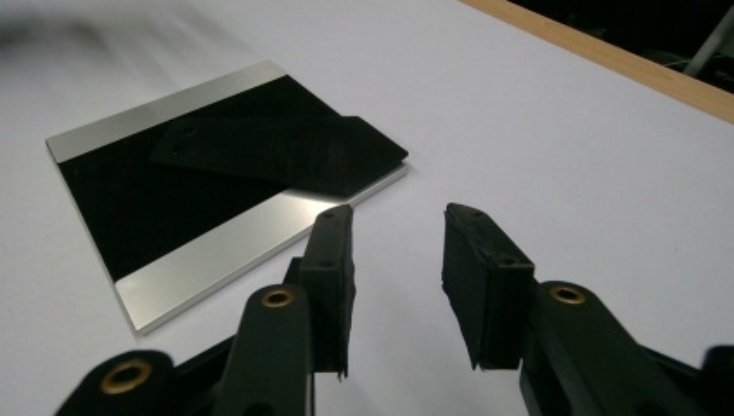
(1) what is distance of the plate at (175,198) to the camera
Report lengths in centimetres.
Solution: 20.3
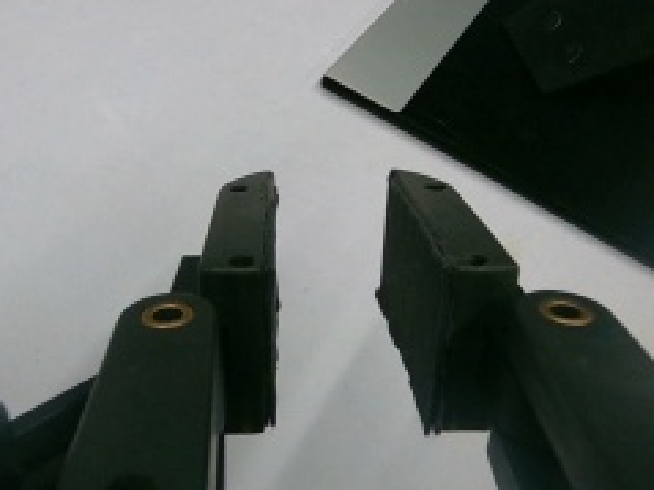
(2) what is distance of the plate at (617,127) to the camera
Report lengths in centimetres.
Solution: 21.4
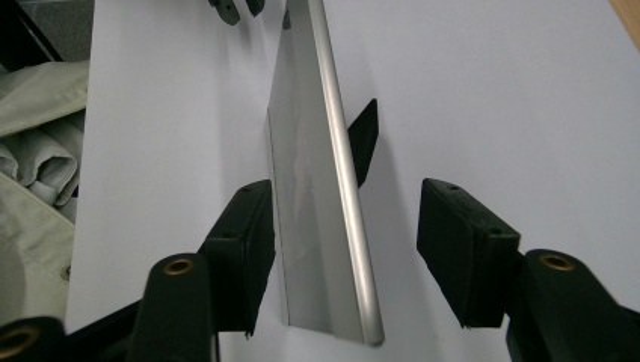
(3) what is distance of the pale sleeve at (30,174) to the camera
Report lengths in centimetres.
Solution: 30.1
